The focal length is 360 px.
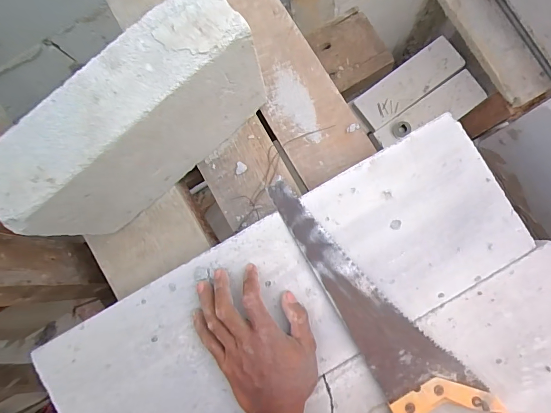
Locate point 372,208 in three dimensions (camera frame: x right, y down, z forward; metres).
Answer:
(0.120, 0.002, 0.442)

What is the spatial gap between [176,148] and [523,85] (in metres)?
0.465

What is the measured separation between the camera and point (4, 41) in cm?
91.3

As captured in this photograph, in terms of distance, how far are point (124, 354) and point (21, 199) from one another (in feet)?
0.703

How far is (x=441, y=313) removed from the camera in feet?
1.388

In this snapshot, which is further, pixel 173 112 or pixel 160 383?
pixel 160 383

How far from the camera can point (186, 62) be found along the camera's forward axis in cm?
34.3

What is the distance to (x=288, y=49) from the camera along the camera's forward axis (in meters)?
0.555

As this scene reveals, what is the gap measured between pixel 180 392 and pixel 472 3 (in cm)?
63.5

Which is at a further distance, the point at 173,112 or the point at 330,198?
the point at 330,198

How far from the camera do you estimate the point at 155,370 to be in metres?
0.438

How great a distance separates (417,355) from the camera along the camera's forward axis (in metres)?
0.411

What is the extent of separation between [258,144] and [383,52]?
26.8 cm

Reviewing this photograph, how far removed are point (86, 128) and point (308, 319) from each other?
30.7 centimetres

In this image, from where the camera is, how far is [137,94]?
1.138 feet

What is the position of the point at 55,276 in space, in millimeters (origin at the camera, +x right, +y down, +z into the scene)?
(-289, 93, 502)

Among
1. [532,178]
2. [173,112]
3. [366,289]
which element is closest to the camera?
[173,112]

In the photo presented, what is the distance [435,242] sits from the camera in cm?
42.9

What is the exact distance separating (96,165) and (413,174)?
348mm

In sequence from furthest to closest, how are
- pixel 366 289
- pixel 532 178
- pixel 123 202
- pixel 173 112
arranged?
1. pixel 532 178
2. pixel 123 202
3. pixel 366 289
4. pixel 173 112

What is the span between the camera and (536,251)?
424 mm

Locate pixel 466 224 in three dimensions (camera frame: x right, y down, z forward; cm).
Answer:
(23.2, 2.2, 42.7)

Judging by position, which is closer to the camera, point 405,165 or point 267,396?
point 267,396
